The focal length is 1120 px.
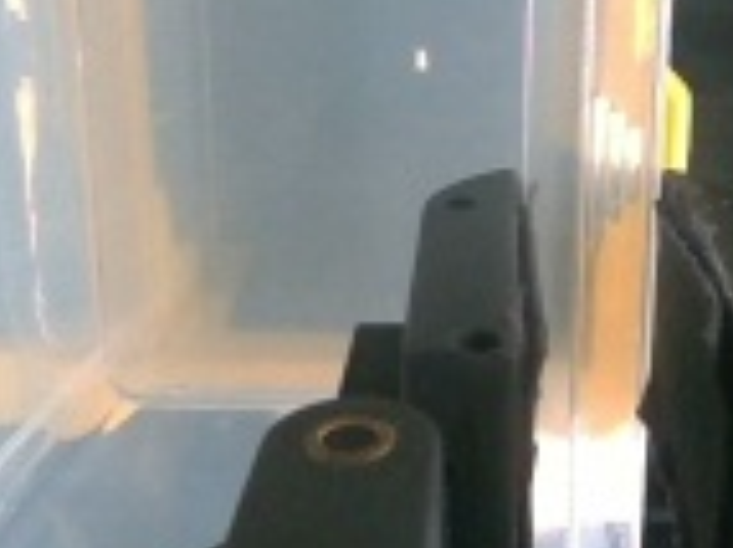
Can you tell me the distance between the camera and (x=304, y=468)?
7.1cm

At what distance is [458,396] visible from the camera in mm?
77

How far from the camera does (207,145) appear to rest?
0.20 metres

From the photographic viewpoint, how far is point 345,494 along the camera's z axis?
68 mm

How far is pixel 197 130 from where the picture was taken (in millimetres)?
197
